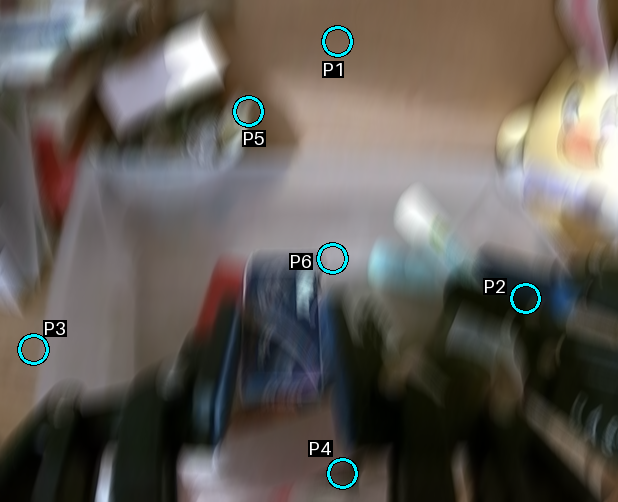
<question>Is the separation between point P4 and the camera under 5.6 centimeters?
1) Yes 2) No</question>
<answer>2</answer>
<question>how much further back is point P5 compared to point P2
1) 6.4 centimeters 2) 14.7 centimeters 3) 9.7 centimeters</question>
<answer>3</answer>
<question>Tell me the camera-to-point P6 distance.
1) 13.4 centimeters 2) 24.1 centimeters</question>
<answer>2</answer>
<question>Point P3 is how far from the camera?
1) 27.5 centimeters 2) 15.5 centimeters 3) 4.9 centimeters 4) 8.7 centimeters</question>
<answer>2</answer>
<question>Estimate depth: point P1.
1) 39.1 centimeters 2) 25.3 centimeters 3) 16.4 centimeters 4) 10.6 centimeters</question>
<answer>2</answer>
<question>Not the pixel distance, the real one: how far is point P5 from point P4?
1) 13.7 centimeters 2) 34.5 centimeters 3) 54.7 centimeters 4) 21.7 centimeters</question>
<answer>4</answer>
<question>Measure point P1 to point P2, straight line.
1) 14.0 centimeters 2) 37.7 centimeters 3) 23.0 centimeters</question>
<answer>3</answer>
